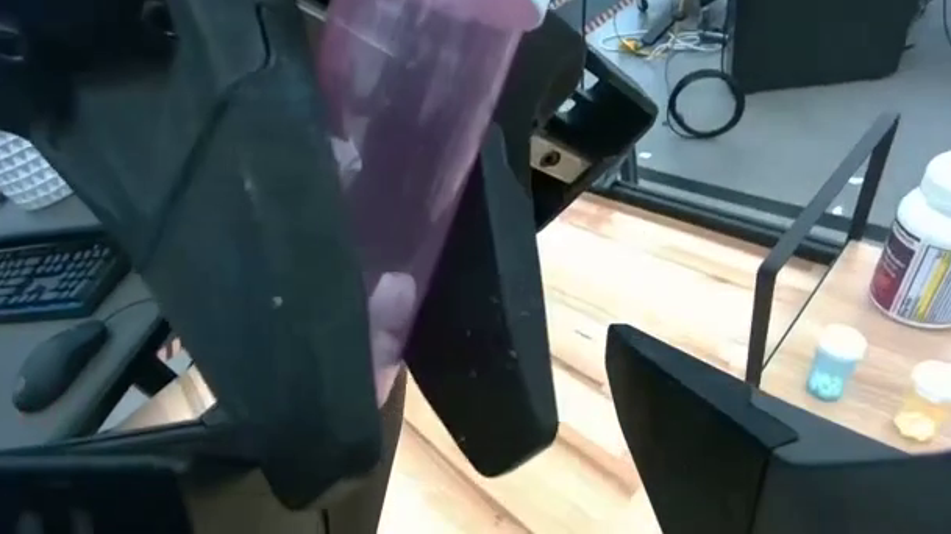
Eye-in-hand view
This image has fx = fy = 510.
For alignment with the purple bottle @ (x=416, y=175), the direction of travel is left.
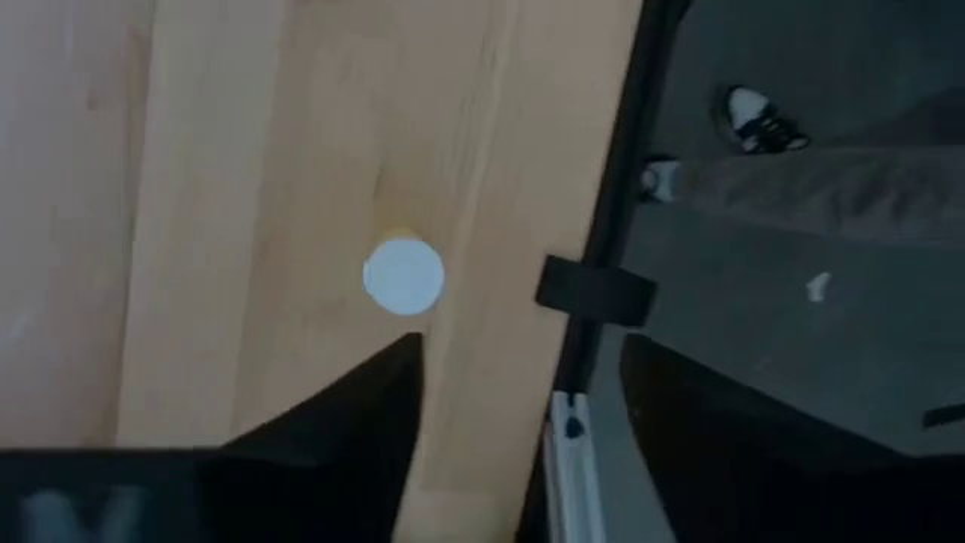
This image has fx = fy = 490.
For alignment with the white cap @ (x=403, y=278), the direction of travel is left.
